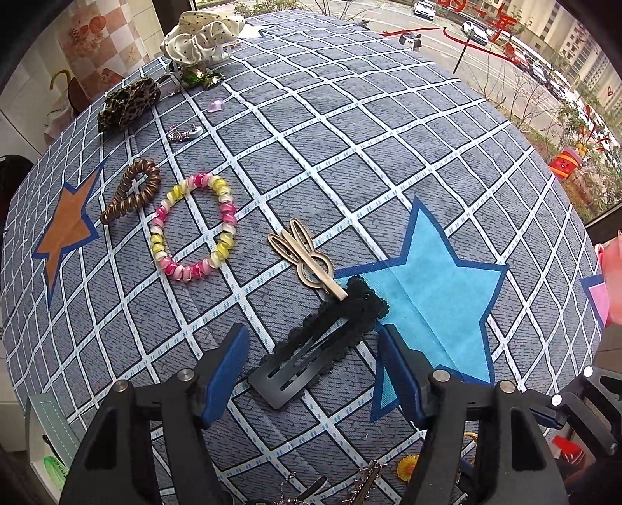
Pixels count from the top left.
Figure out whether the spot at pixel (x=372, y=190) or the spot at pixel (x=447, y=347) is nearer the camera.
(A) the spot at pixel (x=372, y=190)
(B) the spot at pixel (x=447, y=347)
B

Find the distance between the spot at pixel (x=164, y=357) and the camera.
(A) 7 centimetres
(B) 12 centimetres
B

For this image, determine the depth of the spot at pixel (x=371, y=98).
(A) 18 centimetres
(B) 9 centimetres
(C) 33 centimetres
A

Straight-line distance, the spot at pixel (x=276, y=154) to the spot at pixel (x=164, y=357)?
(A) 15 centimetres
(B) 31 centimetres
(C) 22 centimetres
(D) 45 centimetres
A

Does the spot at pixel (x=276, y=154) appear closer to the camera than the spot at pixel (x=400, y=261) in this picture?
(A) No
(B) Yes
A

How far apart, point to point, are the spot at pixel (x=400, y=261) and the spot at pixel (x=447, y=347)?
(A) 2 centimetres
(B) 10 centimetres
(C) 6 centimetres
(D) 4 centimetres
C

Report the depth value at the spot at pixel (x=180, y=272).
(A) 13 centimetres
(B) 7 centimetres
A

